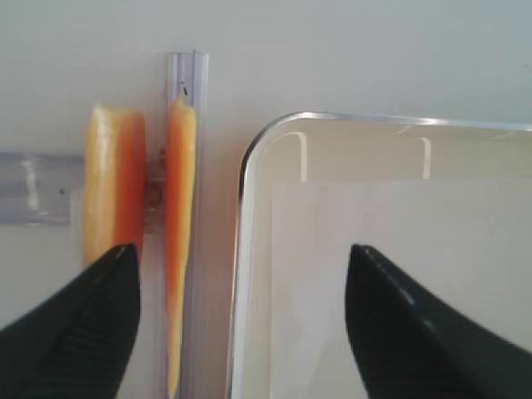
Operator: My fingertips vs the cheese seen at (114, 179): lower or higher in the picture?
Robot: lower
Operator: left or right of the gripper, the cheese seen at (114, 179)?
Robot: left
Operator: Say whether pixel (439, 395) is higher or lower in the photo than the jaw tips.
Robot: lower
